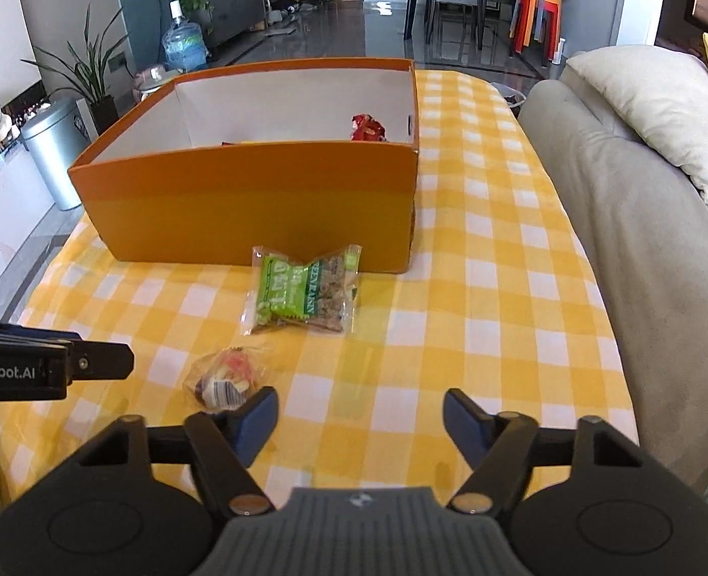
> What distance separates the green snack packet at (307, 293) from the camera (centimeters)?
26.4 cm
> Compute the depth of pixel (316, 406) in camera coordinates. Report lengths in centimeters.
23.3 cm
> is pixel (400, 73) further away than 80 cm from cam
no
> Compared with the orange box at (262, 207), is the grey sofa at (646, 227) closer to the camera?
no
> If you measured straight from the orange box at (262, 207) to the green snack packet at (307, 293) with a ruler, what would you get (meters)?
0.071 m
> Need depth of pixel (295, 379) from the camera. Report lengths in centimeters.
24.5 cm
